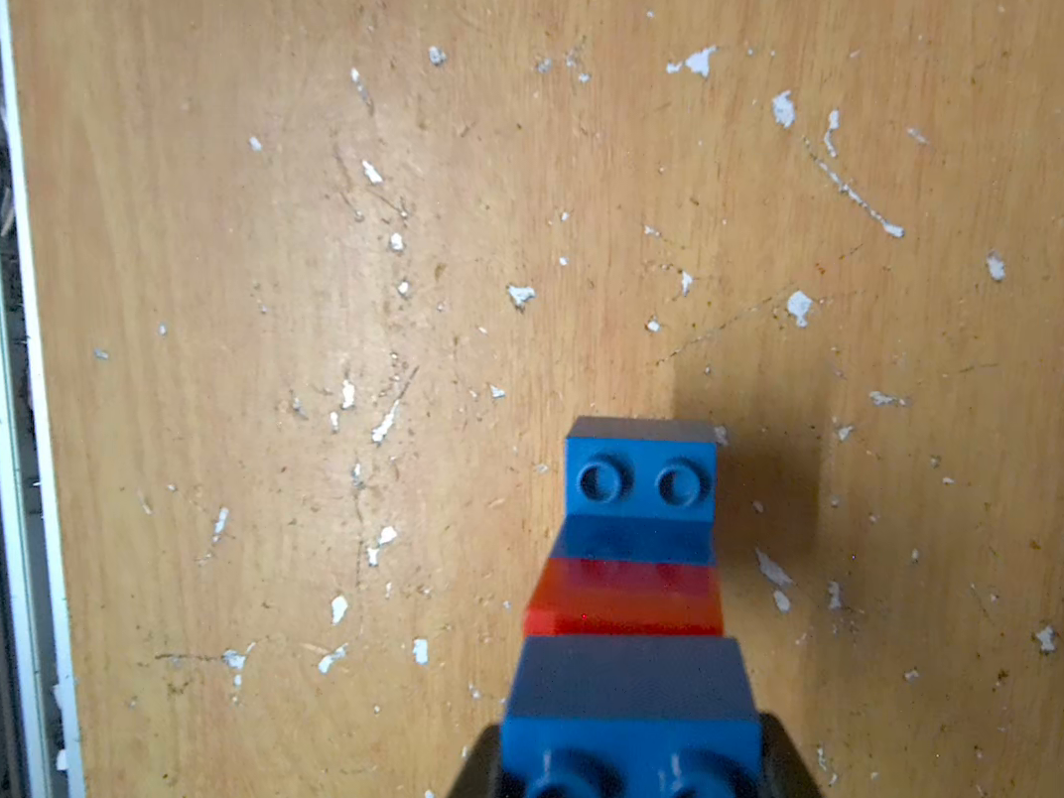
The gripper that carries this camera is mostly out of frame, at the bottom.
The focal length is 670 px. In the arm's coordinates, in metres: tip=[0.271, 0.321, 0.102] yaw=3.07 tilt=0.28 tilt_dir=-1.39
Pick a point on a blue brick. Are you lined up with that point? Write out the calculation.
Blue brick: at (632, 732)
Spot straight below the gripper: (613, 758)
Offset right in the picture: about 0.004 m
Offset up in the picture: about 0.016 m
Picture right, in the arm's axes = (cos(yaw), sin(yaw)) = (cos(3.07), sin(3.07)) = (-0.997, 0.072)
Picture up, in the arm's axes = (-sin(yaw), cos(yaw)) = (-0.072, -0.997)
Move = offset right * picture right + offset up * picture up = 0.004 * (-0.997, 0.072) + 0.016 * (-0.072, -0.997) = (-0.005, -0.016) m
Goal = tip + move = (0.271, 0.321) + (-0.005, -0.016) = (0.266, 0.305) m
Distance to move = sqrt((-0.005)^2 + (-0.016)^2) = 0.017 m
Lined up (within 0.02 m)? 0.017 < 0.02, so yes
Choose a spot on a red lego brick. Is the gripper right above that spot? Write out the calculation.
Red lego brick: at (593, 596)
Spot straight below the gripper: (613, 758)
Offset right in the picture: about -0.004 m
Offset up in the picture: about 0.017 m
Picture right, in the arm's axes = (cos(yaw), sin(yaw)) = (cos(3.07), sin(3.07)) = (-0.997, 0.072)
Picture up, in the arm's axes = (-sin(yaw), cos(yaw)) = (-0.072, -0.997)
Move = offset right * picture right + offset up * picture up = -0.004 * (-0.997, 0.072) + 0.017 * (-0.072, -0.997) = (0.003, -0.017) m
Goal = tip + move = (0.271, 0.321) + (0.003, -0.017) = (0.274, 0.304) m
Distance to move = sqrt(0.003^2 + (-0.017)^2) = 0.017 m
Lined up (within 0.02 m)? 0.017 < 0.02, so yes
